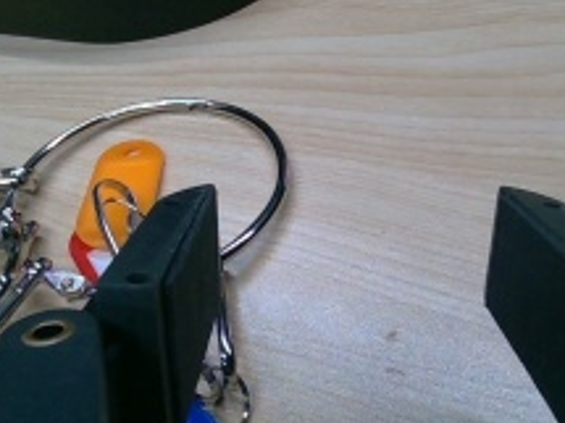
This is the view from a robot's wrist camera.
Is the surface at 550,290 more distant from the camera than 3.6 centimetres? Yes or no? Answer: Yes
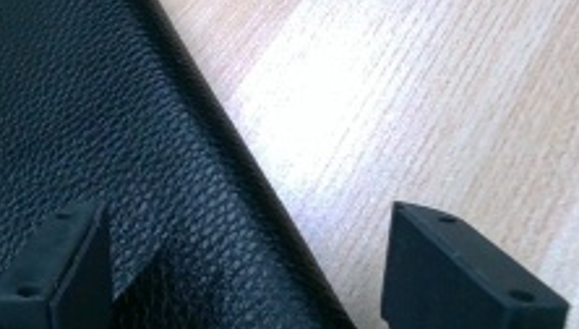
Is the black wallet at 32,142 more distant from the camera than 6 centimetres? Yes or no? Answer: Yes
